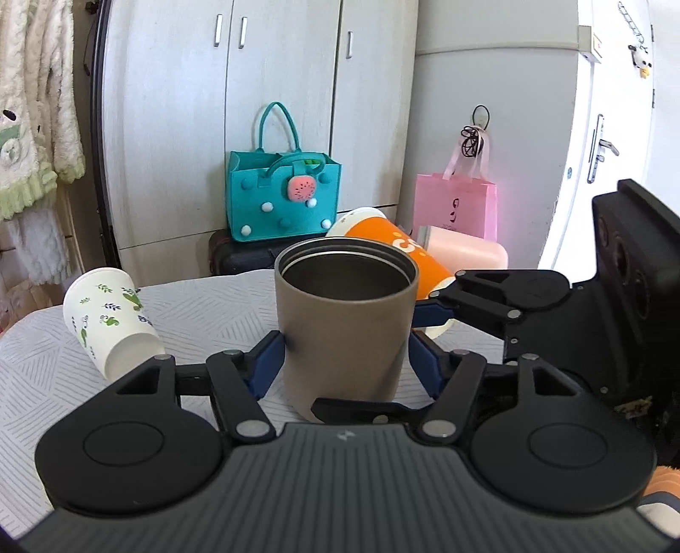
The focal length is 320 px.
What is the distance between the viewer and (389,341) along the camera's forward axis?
0.468ft

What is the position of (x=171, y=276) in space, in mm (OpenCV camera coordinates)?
(-534, 45, 876)

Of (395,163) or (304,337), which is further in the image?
(395,163)

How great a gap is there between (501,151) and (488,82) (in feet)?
0.79

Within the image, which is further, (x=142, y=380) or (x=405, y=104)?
(x=405, y=104)

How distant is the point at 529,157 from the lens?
753mm

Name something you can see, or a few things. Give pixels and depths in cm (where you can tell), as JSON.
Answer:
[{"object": "white leaf-print paper cup", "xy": [110, 319], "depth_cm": 16.8}, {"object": "brown metal cup", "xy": [345, 323], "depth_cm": 13.3}, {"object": "pink container", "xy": [467, 251], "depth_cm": 34.7}, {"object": "orange paper cup", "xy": [425, 271]}, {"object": "patterned tablecloth", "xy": [204, 314], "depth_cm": 27.1}]

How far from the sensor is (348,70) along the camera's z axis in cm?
91.3

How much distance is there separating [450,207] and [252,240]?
0.62m

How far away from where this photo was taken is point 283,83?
82.5 cm

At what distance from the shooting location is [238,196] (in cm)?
72.4

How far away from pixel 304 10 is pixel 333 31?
123 millimetres

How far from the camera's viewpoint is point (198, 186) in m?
0.82

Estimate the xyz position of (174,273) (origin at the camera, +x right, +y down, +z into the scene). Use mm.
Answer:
(-523, 37, 878)

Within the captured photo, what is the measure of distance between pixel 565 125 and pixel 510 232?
366 millimetres

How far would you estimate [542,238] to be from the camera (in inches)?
29.95

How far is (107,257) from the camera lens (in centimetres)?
85.9
